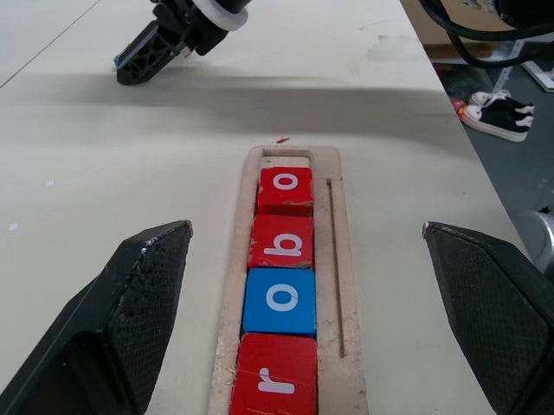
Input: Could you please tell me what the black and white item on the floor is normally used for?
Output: It is a shoe, normally worn on the foot for walking.
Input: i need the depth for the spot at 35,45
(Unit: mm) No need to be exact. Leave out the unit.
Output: 351
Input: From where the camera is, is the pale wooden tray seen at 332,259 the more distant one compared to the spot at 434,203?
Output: No
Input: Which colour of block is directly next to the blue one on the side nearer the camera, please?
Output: A red block
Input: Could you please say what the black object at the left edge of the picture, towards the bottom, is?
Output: A gripper finger
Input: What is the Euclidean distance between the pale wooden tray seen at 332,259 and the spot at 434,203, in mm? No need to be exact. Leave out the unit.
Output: 79
